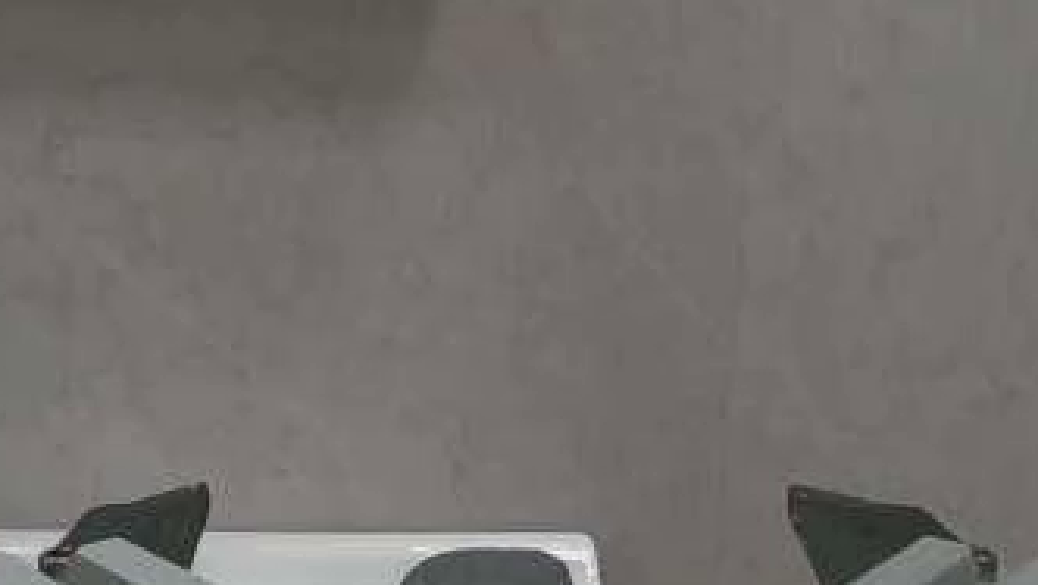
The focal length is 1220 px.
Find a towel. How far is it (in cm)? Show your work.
Pixel: (489, 577)
Edge pixels: (401, 583), (573, 583)
Apparent span = 573 - 401 = 172 px
Real span ~ 9.0 cm
Distance = focal length * real span / apparent span = 1220 * 9.0 / 172 = 63.8 cm
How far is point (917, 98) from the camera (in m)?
0.681
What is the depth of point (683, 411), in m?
0.701
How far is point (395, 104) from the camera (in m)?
0.654
